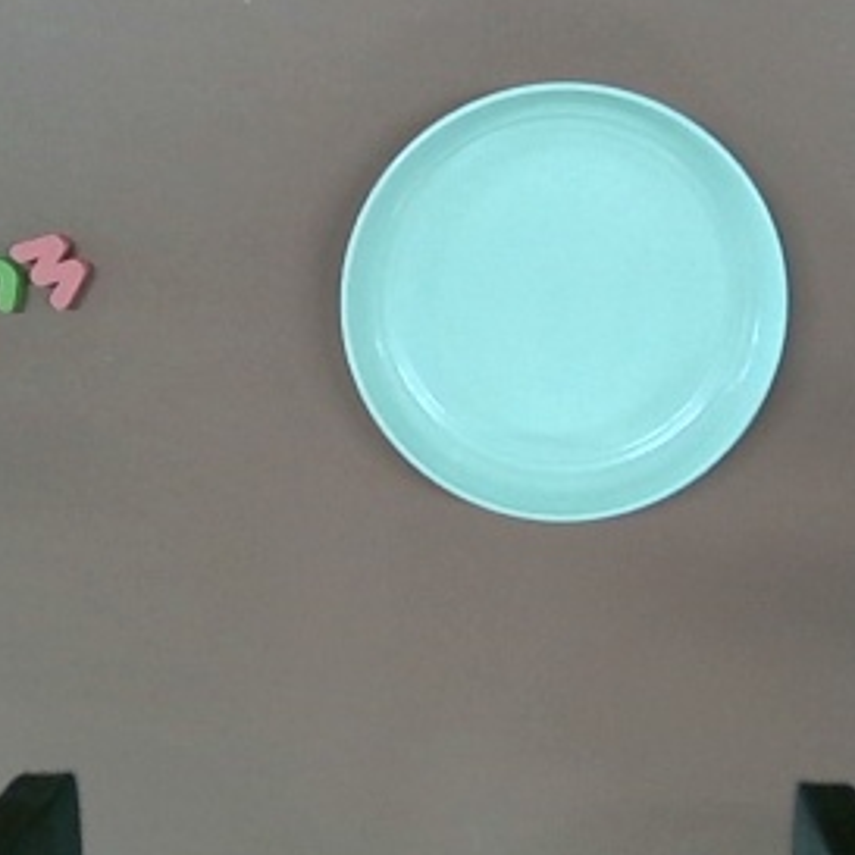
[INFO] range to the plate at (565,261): 55.3 cm
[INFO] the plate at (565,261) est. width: 19.6 cm
